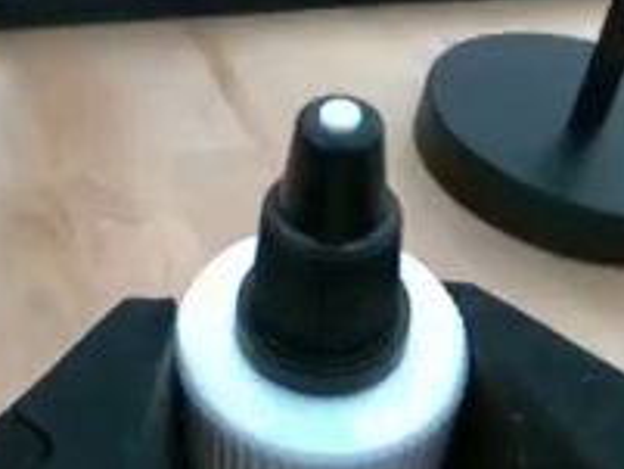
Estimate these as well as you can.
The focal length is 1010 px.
Q: distance from camera to the bottle at (321, 377)?
A) 88 mm
B) 314 mm
C) 47 mm
D) 166 mm
A: A)
Q: Can you tell how far point (172, 318) is from the camera?
A) 66 mm
B) 96 mm
C) 45 mm
A: B)
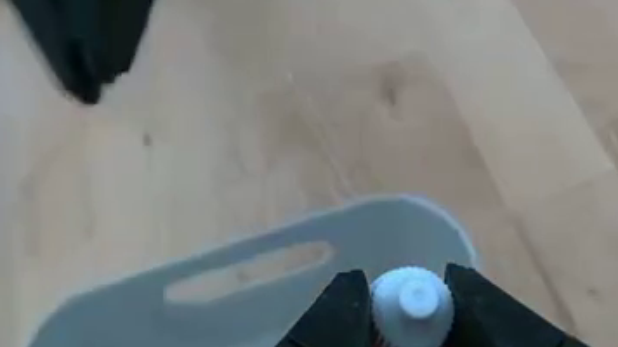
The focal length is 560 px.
Q: distance from camera to the white cap at (408, 306)?
A) 49 mm
B) 153 mm
C) 27 mm
D) 86 mm
A: D)
Q: Can you tell how far point (151, 217) is from the camera?
A) 273 mm
B) 394 mm
A: A)
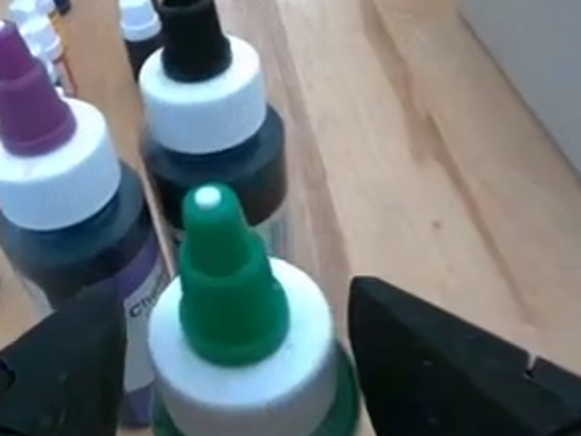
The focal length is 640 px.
Q: distance from camera to the purple-capped bottle at (52, 209)?
A) 63 mm
B) 124 mm
A: B)
Q: Can you tell how far the green-capped bottle at (238, 357) is from the camera?
A) 146 mm
B) 86 mm
A: B)
